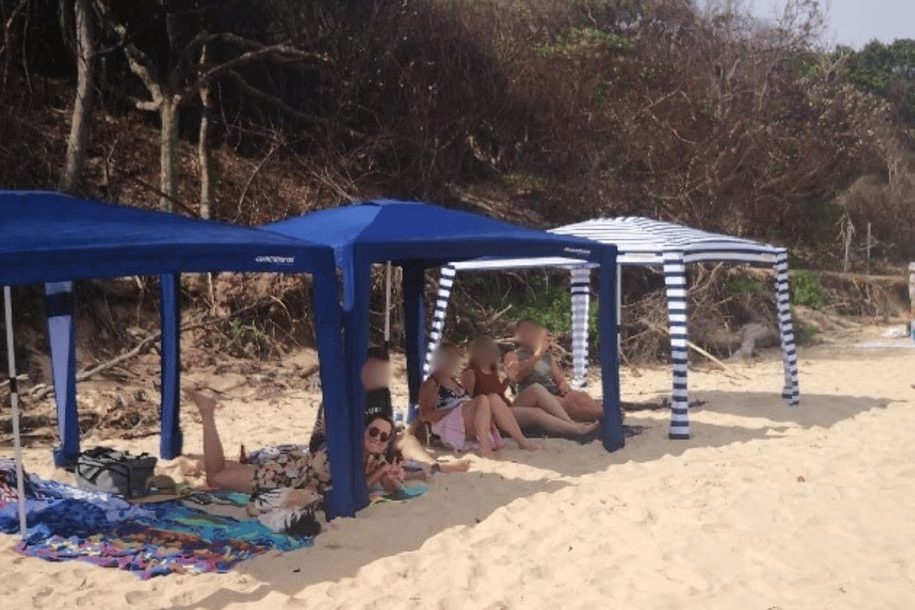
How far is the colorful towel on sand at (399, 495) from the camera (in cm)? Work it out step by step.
Endpoints: (369, 501), (428, 487)
Real size ≈ 37.7 cm
Size in the image = sqrt((428 - 369)^2 + (501 - 487)^2) = 61 px
Focal length ≈ 960 px
Depth = focal length * real size / size in the image = 960 * 37.7 / 61 = 593.3 cm
